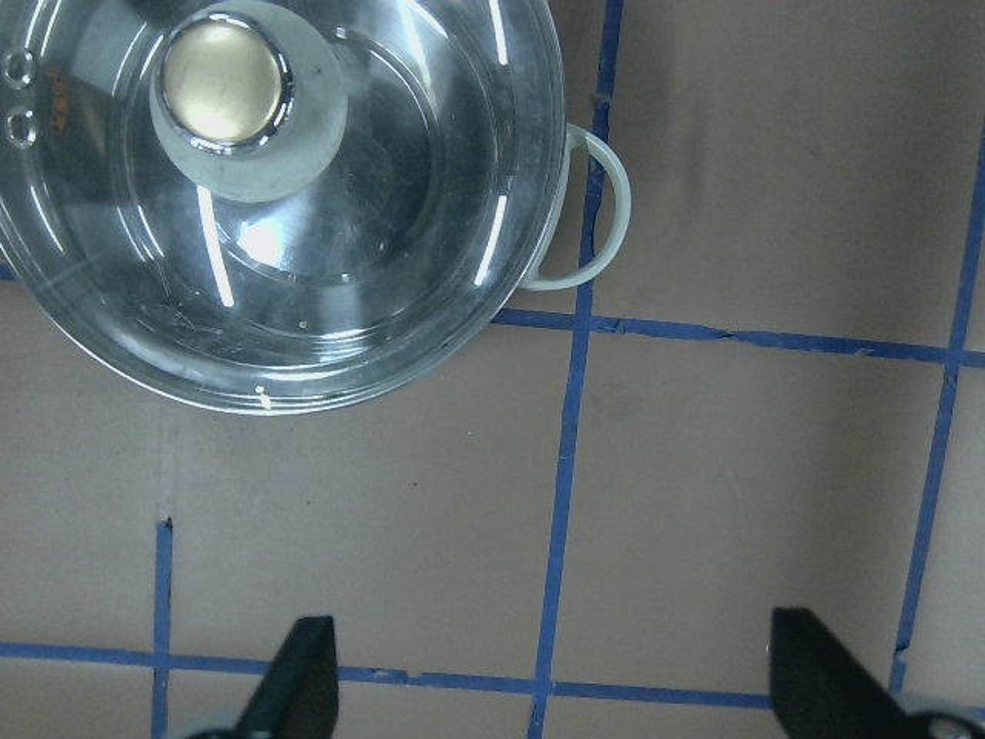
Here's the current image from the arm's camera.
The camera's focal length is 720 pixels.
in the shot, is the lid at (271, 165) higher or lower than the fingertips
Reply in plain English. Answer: In the shot, the lid at (271, 165) appears higher than the fingertips.
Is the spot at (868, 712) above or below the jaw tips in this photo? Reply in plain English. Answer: In the photo, the spot at (868, 712) is below the jaw tips.
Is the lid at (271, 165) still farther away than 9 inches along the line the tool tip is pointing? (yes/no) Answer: no
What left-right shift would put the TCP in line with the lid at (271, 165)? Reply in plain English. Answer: Around 3.5 inches left.
